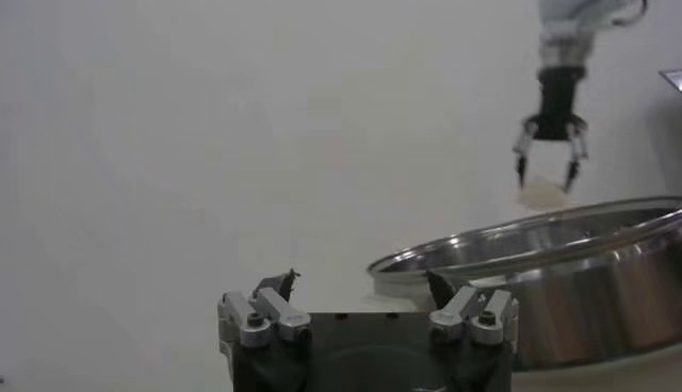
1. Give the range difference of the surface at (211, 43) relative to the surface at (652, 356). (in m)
0.463 m.
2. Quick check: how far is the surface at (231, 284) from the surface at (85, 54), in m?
0.491 m.
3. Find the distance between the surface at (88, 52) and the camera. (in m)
0.624 m.
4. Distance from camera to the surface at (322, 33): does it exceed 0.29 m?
Yep.
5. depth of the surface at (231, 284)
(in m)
0.650 m.
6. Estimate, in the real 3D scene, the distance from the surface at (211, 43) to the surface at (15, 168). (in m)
0.399 m.
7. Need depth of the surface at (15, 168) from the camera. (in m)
0.588 m.
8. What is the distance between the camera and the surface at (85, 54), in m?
0.623 m.
